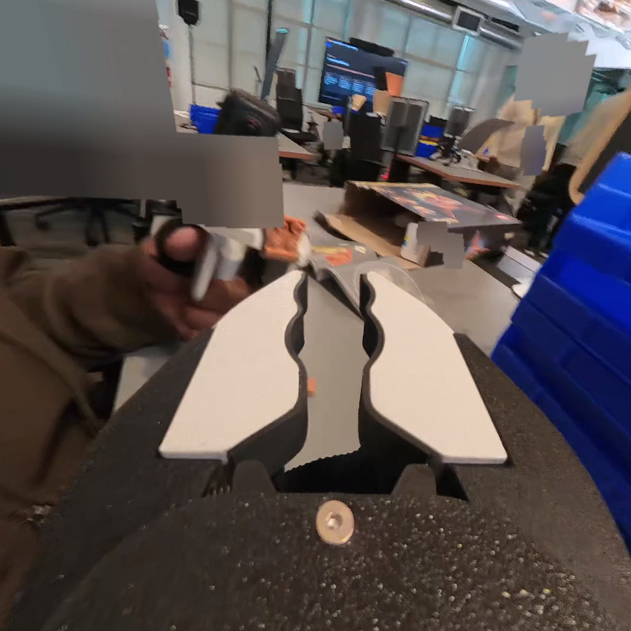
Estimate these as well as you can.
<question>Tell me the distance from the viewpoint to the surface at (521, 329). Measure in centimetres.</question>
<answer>around 29.9 centimetres</answer>
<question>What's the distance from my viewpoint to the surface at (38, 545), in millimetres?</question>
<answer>around 187 millimetres</answer>
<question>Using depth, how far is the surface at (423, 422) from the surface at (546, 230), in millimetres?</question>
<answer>around 3952 millimetres</answer>
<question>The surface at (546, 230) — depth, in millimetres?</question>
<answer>around 3114 millimetres</answer>
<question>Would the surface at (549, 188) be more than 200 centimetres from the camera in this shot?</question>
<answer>yes</answer>
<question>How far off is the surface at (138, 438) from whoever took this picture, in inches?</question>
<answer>around 2.7 inches</answer>
